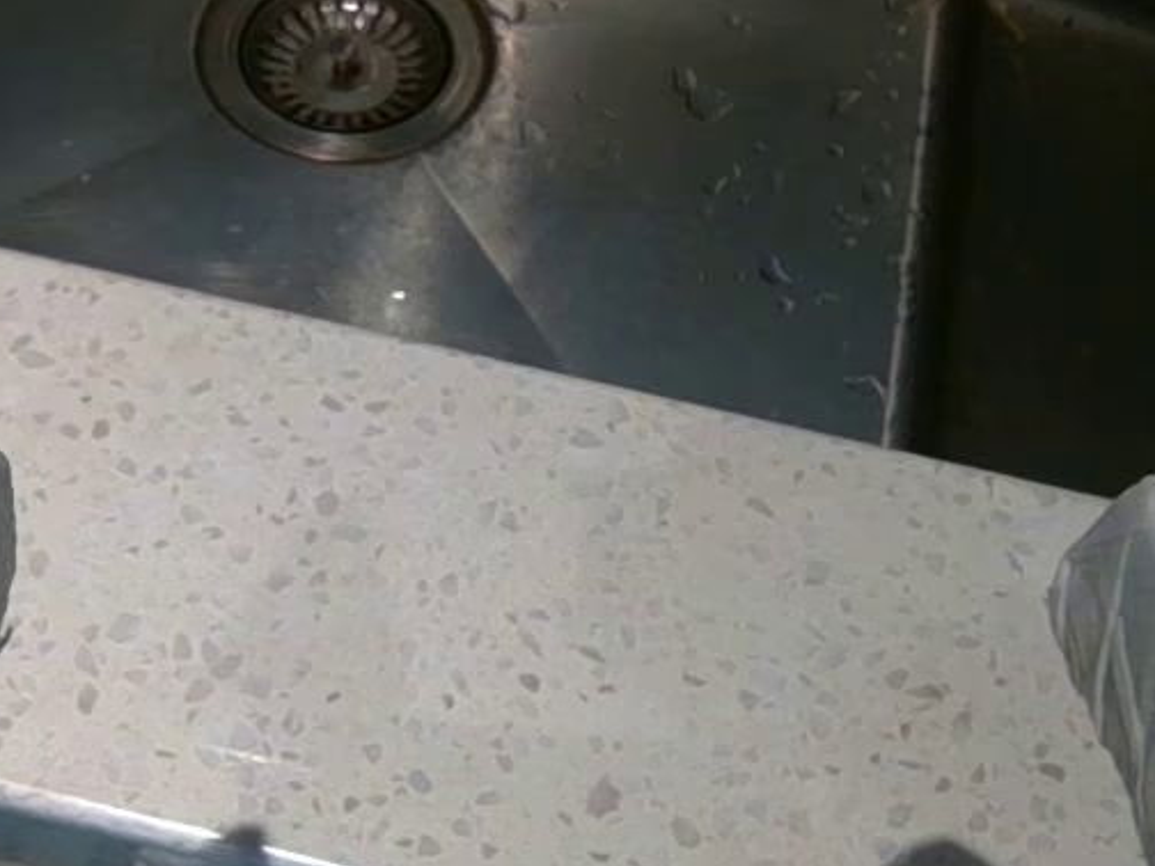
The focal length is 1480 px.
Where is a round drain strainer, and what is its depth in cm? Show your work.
Position in the image: (347, 51)
Edges: (198, 51), (489, 51)
Size in pixels = 489 - 198 = 291 px
Actual size ~ 11.5 cm
Depth = focal length * actual size / size in pixels = 1480 * 11.5 / 291 = 58.5 cm
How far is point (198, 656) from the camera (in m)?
0.231
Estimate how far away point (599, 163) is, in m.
0.559
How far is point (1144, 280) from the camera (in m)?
0.366
